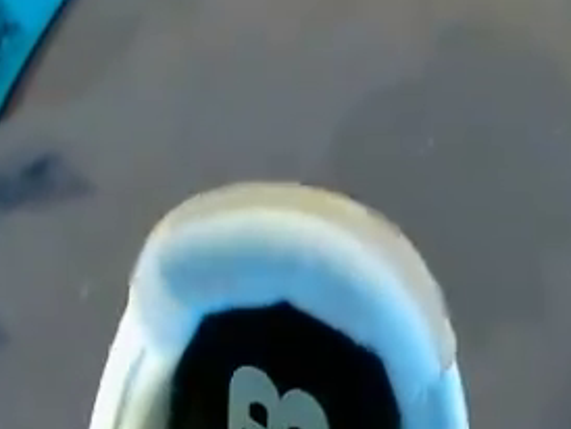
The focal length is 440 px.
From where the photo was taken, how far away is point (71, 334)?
0.548ft

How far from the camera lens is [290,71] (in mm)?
216

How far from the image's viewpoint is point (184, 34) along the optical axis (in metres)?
0.23

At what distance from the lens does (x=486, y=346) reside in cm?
16.1

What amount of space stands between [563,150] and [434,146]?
7.6 centimetres

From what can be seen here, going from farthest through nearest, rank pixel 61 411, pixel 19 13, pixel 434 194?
pixel 19 13 → pixel 434 194 → pixel 61 411

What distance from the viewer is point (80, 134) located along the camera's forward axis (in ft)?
0.68

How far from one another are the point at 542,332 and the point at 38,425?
0.23m

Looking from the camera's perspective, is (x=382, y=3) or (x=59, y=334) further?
(x=382, y=3)

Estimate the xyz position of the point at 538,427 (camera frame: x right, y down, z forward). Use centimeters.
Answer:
(10.8, 8.4, 14.7)

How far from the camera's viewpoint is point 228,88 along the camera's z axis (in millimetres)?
212

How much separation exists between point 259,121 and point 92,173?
8.2 centimetres

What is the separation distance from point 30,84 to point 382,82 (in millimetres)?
198

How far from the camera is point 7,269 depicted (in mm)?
180

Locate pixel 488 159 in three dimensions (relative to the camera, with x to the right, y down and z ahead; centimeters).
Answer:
(9.6, -3.1, 19.5)

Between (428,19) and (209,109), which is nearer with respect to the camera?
(209,109)

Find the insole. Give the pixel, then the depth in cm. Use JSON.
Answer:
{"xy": [278, 423], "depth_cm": 10.9}

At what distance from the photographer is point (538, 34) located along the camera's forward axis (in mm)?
235
